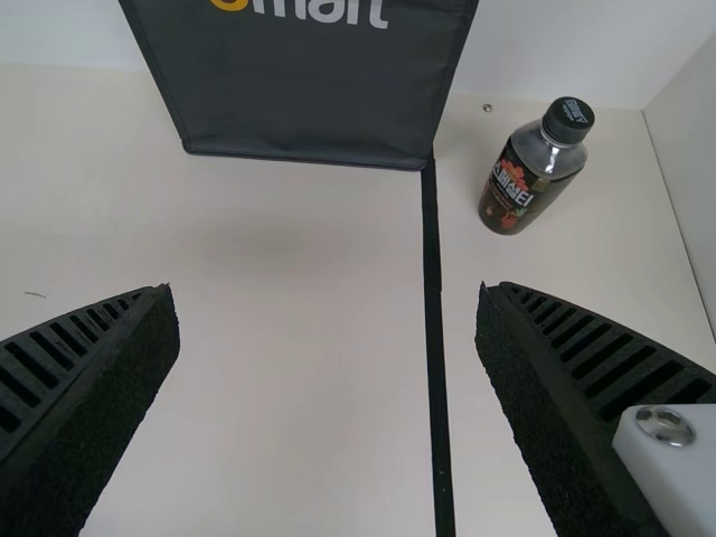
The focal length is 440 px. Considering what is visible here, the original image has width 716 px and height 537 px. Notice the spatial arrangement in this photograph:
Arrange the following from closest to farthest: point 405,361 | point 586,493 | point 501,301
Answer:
point 586,493 < point 501,301 < point 405,361

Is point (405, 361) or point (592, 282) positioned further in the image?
point (592, 282)

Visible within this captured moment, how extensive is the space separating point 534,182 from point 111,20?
51.4 centimetres

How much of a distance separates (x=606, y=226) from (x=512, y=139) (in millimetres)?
200

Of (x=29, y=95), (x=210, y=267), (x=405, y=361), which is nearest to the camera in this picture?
(x=405, y=361)

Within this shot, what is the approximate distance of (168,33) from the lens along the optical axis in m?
0.385

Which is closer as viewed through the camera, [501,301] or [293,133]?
[501,301]

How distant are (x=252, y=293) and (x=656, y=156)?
1.787 ft

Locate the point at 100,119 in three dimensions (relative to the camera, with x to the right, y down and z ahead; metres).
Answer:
(-0.320, -0.184, 0.538)

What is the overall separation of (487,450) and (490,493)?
37 mm

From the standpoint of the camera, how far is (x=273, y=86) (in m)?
0.437

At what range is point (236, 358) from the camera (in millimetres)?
427

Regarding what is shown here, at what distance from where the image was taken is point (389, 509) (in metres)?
0.381

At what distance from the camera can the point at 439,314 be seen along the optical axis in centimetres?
46.0

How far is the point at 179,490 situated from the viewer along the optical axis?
0.376 m

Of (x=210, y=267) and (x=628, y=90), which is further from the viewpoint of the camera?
(x=628, y=90)

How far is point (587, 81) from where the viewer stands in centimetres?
56.7

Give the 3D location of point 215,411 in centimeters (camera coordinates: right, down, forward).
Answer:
(-13.3, 13.3, 40.6)

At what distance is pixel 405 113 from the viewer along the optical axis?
0.461m

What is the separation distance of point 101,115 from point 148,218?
0.169m

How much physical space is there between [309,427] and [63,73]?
549 mm

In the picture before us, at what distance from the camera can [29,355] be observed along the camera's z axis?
7.9 centimetres

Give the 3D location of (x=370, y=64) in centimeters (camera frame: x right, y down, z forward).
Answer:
(1.1, -19.0, 40.8)
